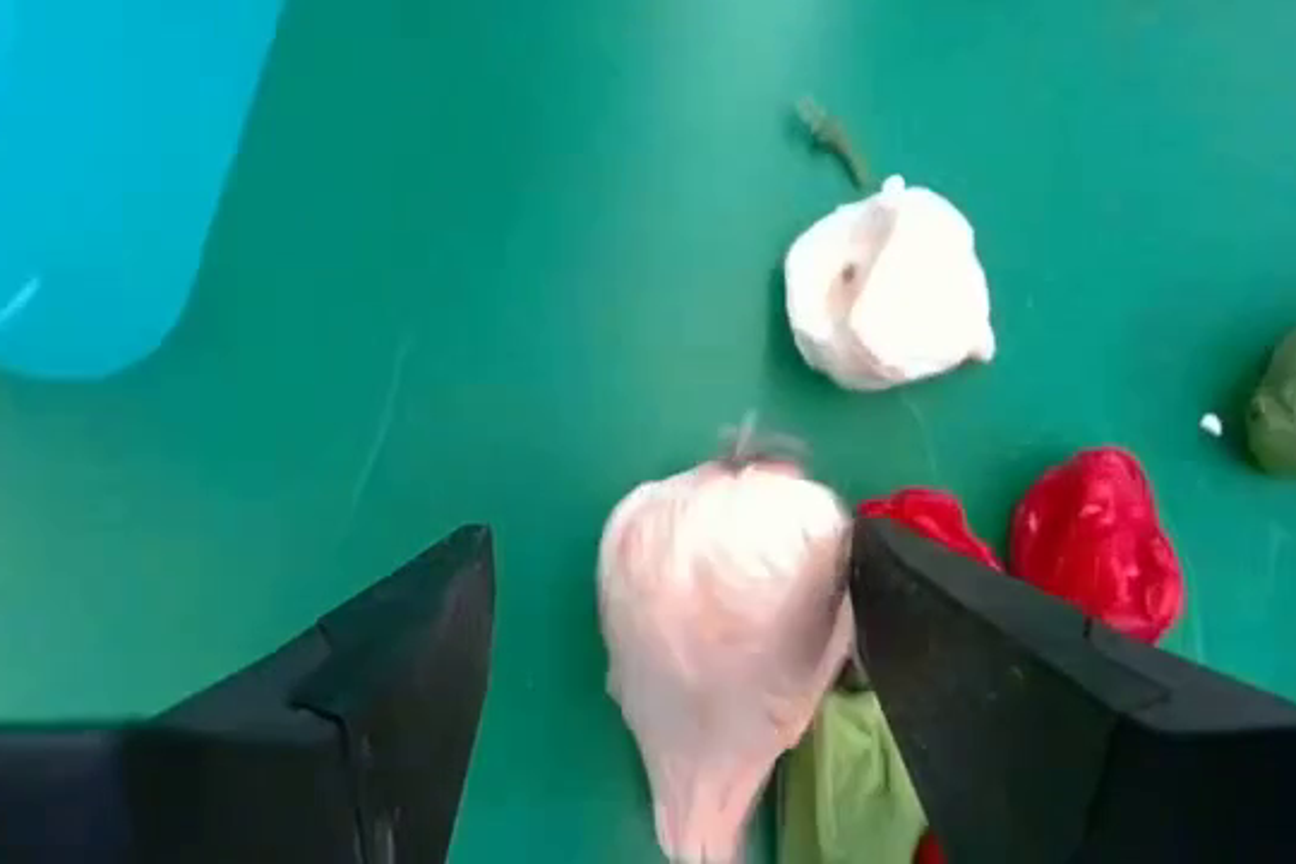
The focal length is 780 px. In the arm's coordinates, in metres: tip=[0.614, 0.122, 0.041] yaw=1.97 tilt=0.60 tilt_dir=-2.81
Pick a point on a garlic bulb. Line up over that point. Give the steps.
Garlic bulb: pixel (723, 630)
Going straight down, the gripper lands at: (656, 562)
Gap right in the image ~ 0.006 m
Gap up in the image ~ -0.009 m
Image right, in the arm's axes = (cos(yaw), sin(yaw)) = (cos(1.97), sin(1.97)) = (-0.389, 0.921)
Image up, in the arm's axes = (-sin(yaw), cos(yaw)) = (-0.921, -0.389)
Move = gap right * image right + gap up * image up = 0.006 * (-0.389, 0.921) + (-0.009) * (-0.921, -0.389) = (0.006, 0.009) m
Target = tip + move = (0.614, 0.122) + (0.006, 0.009) = (0.620, 0.131) m
Length of the move = sqrt(0.006**2 + 0.009**2) = 0.011 m
Lined up before moving (within 0.02 m)? 0.011 < 0.02, so yes
